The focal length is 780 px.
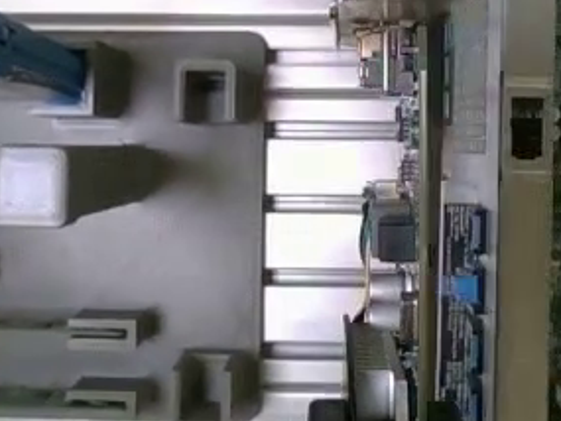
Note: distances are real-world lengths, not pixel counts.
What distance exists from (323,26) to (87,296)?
0.193m

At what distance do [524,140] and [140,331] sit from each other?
23.9 cm

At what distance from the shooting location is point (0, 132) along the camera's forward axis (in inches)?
16.74

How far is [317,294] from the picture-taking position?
1.397 feet

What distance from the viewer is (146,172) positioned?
42.0 centimetres

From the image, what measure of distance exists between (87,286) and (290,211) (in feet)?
0.380

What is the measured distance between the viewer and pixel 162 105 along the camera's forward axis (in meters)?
0.418

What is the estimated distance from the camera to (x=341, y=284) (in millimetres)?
425

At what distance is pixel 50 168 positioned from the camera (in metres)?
0.280

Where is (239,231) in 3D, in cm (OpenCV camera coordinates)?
(-2.2, 1.0, 42.1)

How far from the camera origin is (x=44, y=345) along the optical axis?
42.5cm

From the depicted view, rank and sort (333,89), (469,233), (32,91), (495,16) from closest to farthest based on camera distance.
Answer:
(495,16), (469,233), (32,91), (333,89)

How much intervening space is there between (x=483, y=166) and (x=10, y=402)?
28.4 cm

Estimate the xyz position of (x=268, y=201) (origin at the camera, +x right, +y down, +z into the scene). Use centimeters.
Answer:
(-0.6, -0.5, 42.5)

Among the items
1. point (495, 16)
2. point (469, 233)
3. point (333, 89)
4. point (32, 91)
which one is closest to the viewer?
point (495, 16)

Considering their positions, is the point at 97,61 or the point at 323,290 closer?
the point at 97,61

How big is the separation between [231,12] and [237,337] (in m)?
0.175

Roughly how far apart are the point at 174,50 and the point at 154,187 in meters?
0.075

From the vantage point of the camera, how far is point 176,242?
0.424m

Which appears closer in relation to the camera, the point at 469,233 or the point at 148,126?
the point at 469,233

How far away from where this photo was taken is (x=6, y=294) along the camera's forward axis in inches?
16.97

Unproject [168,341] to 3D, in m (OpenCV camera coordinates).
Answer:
(-0.059, 0.069, 0.427)

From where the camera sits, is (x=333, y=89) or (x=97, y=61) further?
(x=333, y=89)
